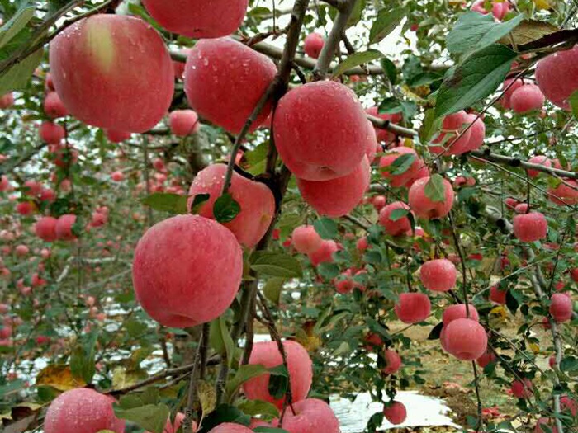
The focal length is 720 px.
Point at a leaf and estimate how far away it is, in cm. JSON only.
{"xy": [474, 79], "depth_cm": 57.6}
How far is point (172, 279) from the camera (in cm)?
68.1
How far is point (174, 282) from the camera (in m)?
0.68
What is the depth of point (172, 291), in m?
0.68
